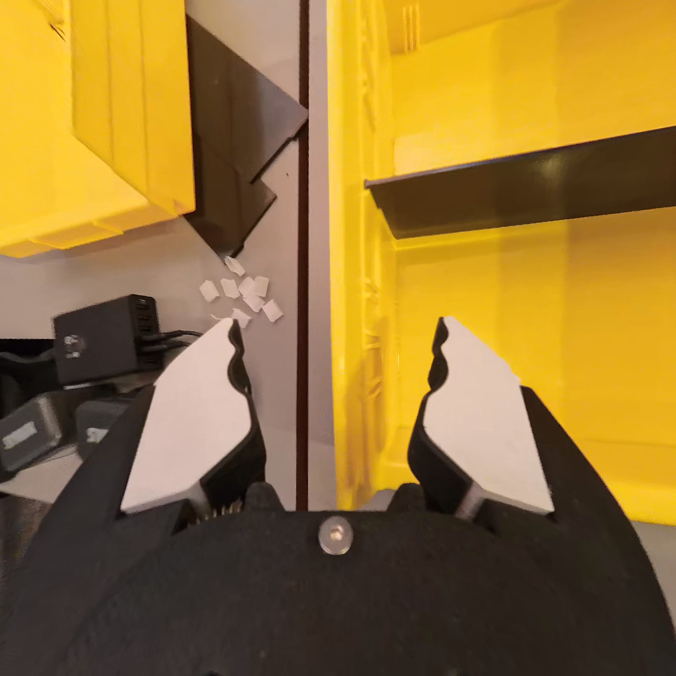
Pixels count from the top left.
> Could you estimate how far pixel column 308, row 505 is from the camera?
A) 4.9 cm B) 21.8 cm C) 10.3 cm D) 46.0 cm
B) 21.8 cm
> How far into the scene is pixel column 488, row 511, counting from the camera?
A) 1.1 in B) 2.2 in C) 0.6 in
B) 2.2 in
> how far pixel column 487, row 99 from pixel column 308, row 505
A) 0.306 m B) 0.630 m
A) 0.306 m
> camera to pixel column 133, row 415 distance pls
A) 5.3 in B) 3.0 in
B) 3.0 in
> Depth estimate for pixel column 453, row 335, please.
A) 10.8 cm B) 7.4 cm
A) 10.8 cm
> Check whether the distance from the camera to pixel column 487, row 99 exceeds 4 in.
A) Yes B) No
A) Yes
